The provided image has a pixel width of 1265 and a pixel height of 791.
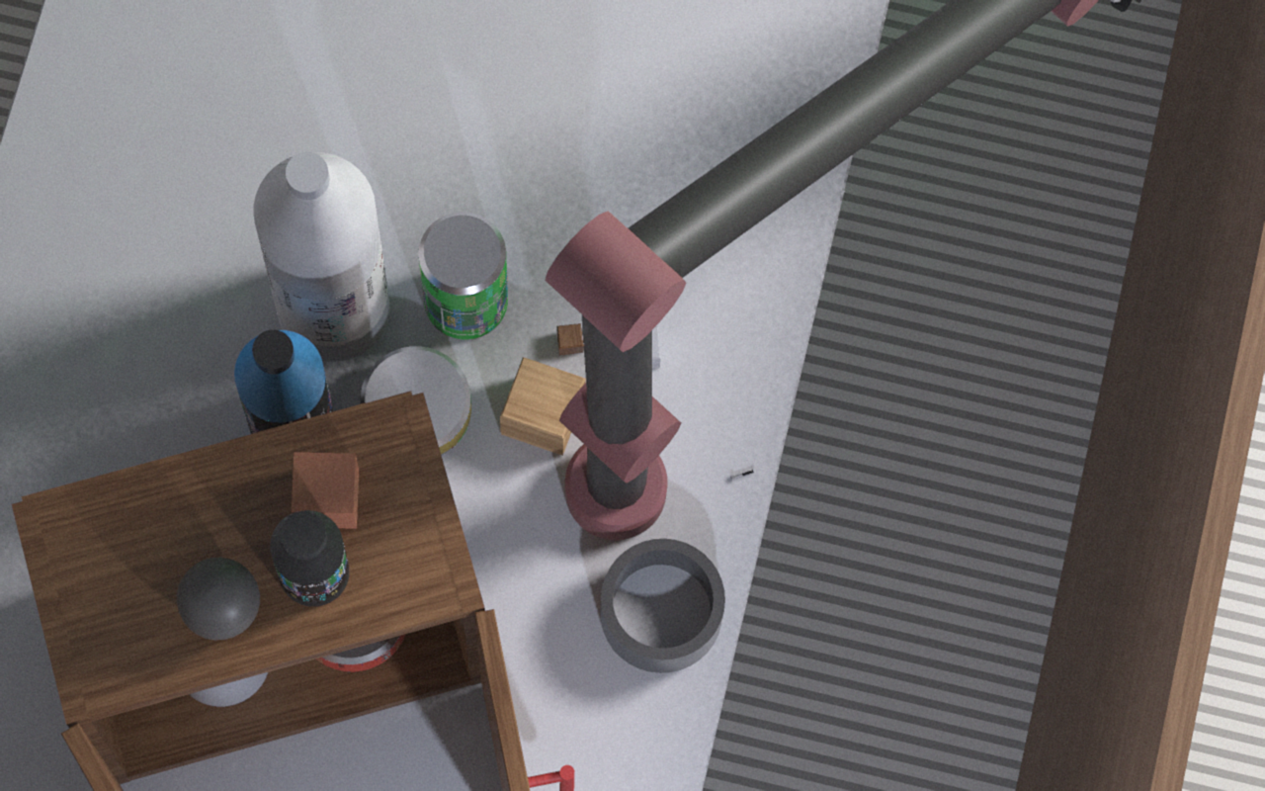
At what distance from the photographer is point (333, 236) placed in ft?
8.24

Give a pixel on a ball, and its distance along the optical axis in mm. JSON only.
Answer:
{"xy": [217, 598], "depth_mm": 2384}

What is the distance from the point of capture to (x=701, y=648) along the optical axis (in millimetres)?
2646

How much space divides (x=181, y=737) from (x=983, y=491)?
1.05 metres

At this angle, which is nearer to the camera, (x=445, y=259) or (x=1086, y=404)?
(x=445, y=259)

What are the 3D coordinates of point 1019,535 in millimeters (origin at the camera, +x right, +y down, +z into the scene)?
(375, 136, 3417)

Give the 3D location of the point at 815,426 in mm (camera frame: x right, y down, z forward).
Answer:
(179, 30, 3444)

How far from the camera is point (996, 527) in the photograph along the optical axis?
3419 millimetres

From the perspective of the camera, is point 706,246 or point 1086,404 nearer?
point 706,246

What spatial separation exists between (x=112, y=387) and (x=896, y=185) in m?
1.04

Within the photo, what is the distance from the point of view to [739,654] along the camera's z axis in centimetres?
337.8

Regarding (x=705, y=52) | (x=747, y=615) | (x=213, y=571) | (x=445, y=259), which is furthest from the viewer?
(x=747, y=615)

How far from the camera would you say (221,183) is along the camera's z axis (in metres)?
2.79

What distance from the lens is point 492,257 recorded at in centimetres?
264.9

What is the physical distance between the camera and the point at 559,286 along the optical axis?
2.18 meters

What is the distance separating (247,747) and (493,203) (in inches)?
18.64

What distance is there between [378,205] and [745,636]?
772 mm

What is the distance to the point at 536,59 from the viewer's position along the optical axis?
2825 mm
